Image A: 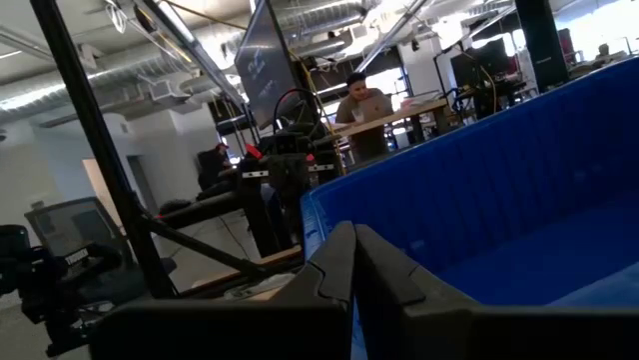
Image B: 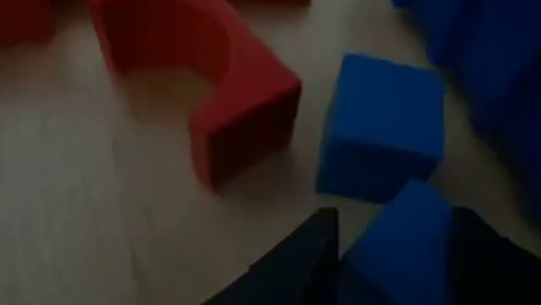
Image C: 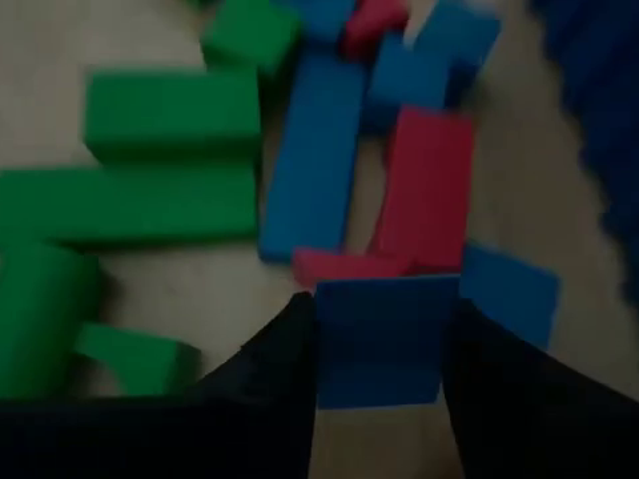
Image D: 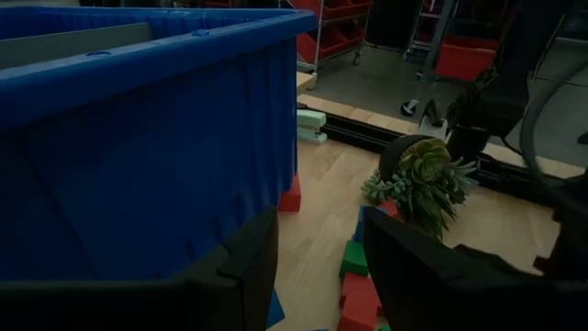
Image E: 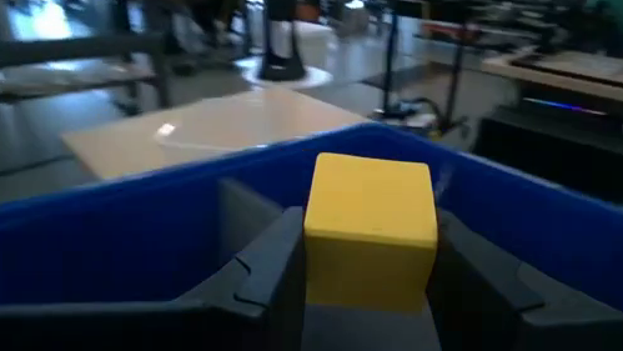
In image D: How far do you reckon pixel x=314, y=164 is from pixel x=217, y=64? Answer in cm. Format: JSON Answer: {"estimate_cm": 34}
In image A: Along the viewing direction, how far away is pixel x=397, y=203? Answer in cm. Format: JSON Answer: {"estimate_cm": 54}
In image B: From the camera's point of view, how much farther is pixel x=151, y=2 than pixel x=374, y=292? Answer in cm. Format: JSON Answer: {"estimate_cm": 4}
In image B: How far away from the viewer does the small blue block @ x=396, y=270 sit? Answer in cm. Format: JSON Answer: {"estimate_cm": 10}
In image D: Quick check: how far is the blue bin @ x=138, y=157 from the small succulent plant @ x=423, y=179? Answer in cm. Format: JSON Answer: {"estimate_cm": 34}
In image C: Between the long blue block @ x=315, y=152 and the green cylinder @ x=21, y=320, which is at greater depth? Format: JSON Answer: {"estimate": "long blue block"}
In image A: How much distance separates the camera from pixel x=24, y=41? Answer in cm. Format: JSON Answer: {"estimate_cm": 303}
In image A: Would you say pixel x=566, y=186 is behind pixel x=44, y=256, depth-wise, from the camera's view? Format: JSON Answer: {"estimate": false}
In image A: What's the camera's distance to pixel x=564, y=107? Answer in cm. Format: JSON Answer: {"estimate_cm": 57}
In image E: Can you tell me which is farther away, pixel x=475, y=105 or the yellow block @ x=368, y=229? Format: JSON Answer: {"estimate": "pixel x=475, y=105"}
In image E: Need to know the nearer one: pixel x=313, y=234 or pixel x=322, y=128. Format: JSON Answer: {"estimate": "pixel x=313, y=234"}
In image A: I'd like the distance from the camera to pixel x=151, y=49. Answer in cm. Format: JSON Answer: {"estimate_cm": 362}
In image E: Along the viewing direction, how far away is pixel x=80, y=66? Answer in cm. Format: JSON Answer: {"estimate_cm": 249}
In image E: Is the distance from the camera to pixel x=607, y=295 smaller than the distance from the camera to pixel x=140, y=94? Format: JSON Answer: {"estimate": true}
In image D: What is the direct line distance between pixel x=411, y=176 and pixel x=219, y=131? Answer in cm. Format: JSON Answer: {"estimate_cm": 28}
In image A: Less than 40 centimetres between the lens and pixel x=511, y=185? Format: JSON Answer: {"estimate": false}
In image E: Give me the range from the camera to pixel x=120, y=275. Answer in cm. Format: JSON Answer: {"estimate_cm": 41}
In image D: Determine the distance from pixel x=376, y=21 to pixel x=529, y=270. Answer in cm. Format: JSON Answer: {"estimate_cm": 394}
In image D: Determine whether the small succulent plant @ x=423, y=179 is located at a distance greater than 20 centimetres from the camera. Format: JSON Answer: {"estimate": true}
